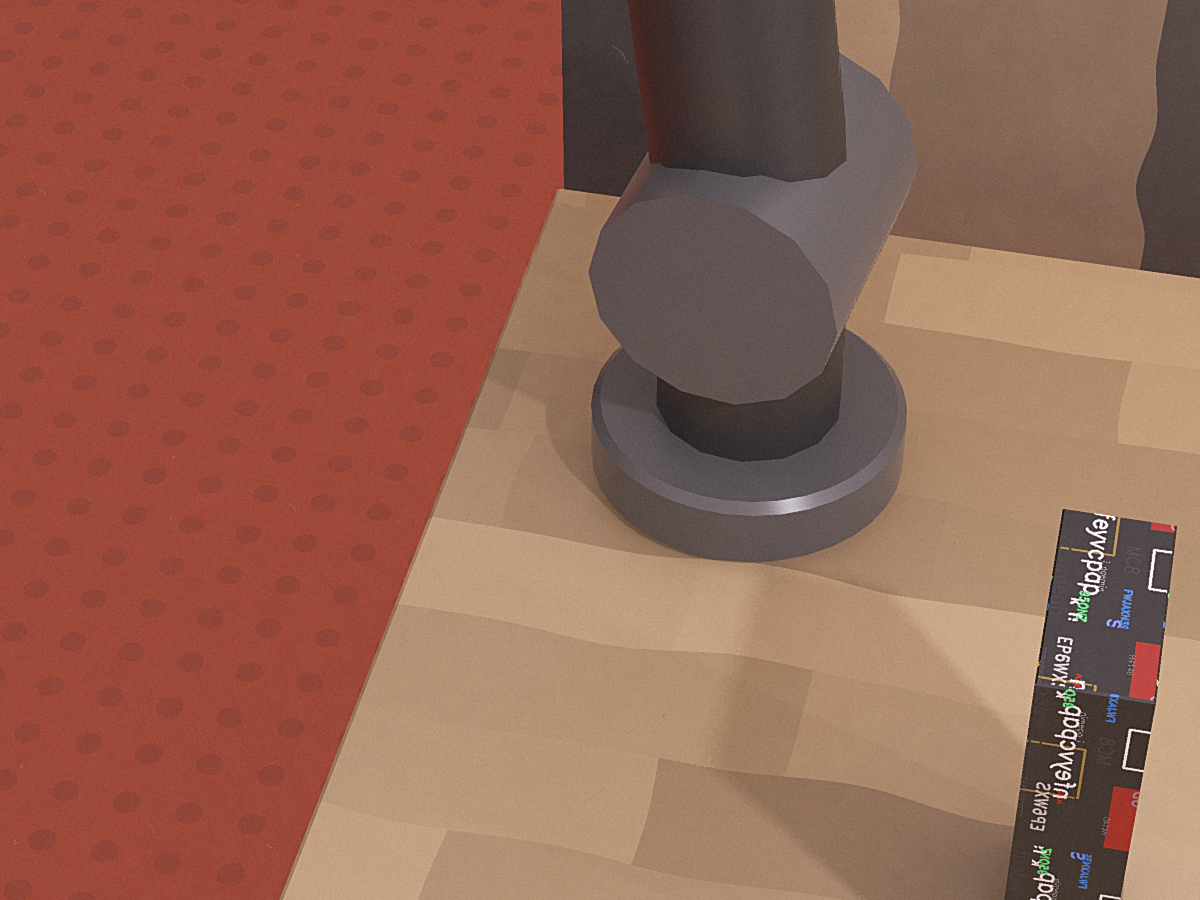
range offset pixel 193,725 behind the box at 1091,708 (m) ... 1.4
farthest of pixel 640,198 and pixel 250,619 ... pixel 250,619
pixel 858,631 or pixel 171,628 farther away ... pixel 171,628
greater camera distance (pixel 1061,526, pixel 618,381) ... pixel 618,381
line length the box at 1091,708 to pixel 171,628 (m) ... 1.5
